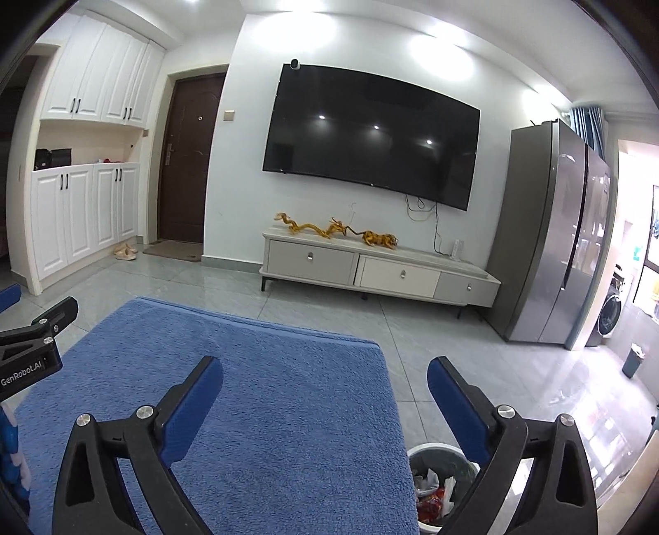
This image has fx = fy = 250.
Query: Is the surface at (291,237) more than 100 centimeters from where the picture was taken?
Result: yes
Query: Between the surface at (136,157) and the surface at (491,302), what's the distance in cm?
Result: 371
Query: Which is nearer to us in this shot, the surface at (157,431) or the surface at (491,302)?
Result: surface at (157,431)
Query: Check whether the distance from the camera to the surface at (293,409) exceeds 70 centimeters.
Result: no
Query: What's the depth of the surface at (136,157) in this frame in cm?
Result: 190
